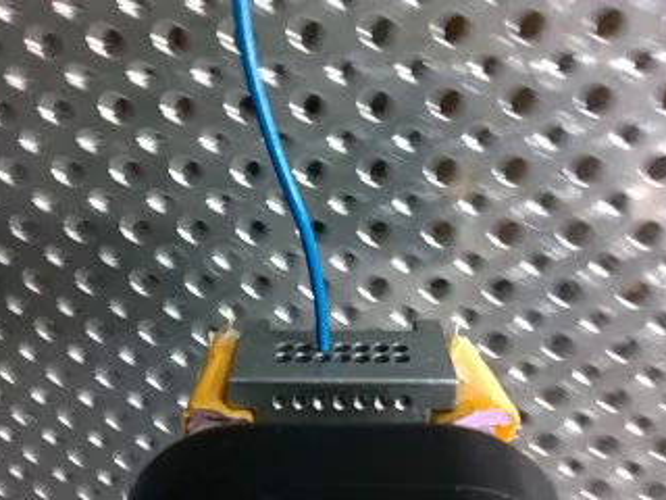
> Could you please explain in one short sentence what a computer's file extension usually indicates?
It usually indicates the type or format of the file.
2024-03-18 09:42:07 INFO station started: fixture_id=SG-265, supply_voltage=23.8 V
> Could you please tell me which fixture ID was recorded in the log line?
SG-265
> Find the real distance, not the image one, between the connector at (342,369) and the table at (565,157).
Around 10.6 cm.
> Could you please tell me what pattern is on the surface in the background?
Rows of round holes
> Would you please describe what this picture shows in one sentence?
A dark grey block with small holes is held between two yellowish gripper fingers, with a blue wire running into it, in front of a shiny perforated metal surface.
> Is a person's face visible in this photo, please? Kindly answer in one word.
No
